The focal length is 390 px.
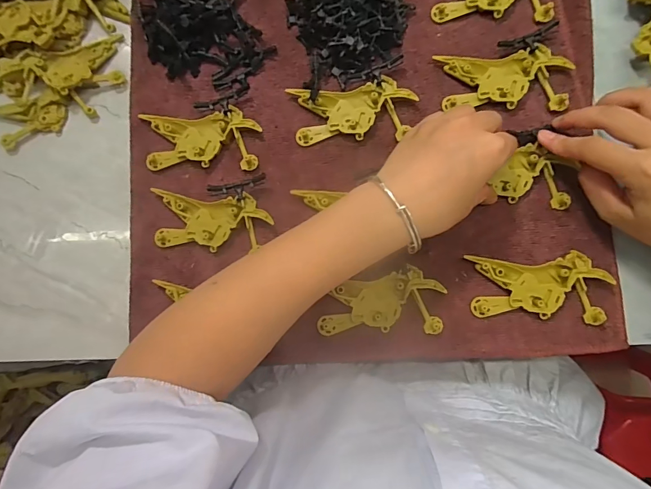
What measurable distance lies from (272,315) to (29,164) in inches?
11.37

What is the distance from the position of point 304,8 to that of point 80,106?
21.7cm

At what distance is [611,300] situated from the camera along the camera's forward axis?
298mm

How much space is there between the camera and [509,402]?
316 mm

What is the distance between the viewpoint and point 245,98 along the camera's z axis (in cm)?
33.5

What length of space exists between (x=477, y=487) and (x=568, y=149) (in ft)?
0.76

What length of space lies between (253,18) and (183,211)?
181 mm

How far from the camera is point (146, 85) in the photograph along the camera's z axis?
13.59 inches

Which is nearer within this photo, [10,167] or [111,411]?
[111,411]

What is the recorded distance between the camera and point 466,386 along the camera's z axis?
0.33 metres

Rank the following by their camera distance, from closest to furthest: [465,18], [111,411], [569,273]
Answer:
[111,411] → [569,273] → [465,18]

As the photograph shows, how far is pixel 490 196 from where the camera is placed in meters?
0.31

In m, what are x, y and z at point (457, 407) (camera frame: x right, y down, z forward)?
(0.102, 0.127, 0.299)

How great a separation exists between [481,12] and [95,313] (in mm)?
419

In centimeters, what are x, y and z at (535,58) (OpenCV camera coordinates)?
(17.1, -15.1, 31.1)

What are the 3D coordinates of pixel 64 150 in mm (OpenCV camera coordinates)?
(-240, -86, 356)

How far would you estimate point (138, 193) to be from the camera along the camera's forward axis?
1.102 ft

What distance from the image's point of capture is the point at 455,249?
0.31 m

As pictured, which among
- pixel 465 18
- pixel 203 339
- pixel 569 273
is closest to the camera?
pixel 203 339

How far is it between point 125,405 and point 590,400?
427 mm

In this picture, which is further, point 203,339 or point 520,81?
point 520,81

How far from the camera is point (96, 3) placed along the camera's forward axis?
34.4 cm

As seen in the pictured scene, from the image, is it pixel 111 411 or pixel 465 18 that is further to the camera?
pixel 465 18
